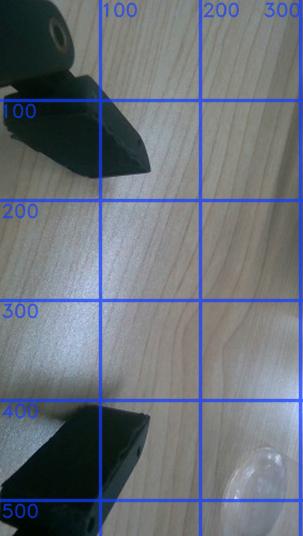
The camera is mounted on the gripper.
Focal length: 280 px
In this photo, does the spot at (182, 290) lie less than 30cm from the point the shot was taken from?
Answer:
Yes
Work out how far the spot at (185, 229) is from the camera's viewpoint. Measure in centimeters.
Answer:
12.1cm
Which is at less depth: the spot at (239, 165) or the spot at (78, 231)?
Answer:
The spot at (78, 231)
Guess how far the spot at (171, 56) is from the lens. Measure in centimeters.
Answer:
11.8cm
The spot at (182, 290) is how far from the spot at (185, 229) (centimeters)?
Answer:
2.7cm
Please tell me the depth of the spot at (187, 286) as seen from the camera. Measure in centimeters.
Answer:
12.1cm
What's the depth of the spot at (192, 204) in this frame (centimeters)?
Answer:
12.3cm
